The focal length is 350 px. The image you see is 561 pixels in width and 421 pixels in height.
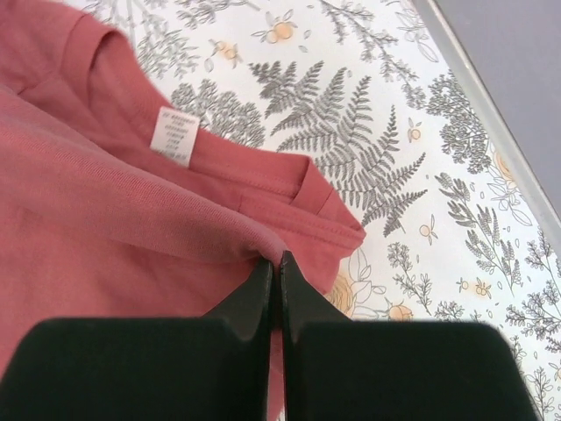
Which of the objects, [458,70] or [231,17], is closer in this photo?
[231,17]

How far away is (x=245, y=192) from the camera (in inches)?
8.74

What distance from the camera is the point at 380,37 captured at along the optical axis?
263 mm

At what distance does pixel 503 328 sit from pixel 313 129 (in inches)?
8.25

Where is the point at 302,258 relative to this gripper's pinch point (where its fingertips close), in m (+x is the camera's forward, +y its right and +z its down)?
(0.067, 0.015, 0.008)

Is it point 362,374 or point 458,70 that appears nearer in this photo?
point 362,374

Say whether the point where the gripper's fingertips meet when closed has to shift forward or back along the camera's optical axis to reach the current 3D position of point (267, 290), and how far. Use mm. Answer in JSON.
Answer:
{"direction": "back", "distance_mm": 50}

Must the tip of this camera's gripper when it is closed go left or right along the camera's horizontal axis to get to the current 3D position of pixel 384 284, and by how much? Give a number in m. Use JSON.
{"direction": "right", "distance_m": 0.076}

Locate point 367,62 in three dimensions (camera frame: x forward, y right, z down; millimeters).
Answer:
(259, 66, -115)

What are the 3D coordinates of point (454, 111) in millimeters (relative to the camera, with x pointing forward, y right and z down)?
(269, 136, -81)

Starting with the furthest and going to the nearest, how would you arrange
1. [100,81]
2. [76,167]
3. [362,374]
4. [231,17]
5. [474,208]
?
[474,208] → [231,17] → [100,81] → [76,167] → [362,374]

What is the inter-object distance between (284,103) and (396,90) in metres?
0.089

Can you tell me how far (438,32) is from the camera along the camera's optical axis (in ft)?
0.897

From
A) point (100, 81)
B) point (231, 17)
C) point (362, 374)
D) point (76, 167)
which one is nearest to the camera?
point (362, 374)

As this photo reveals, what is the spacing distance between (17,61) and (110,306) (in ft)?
0.529

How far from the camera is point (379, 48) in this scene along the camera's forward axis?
262 millimetres

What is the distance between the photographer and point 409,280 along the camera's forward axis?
251 mm

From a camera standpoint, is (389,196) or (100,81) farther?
(389,196)

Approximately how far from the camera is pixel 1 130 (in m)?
0.130

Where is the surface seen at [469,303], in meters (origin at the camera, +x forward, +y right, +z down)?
(0.257, 0.142, 0.067)

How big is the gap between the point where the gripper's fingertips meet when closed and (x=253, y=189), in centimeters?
8.4

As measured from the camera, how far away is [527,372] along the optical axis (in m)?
0.261

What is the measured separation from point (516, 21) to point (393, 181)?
14.2 centimetres

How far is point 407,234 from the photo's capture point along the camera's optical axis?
0.253 meters

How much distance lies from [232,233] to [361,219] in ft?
0.462

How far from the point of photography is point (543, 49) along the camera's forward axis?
0.778 feet

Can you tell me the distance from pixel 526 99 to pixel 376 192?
142 millimetres
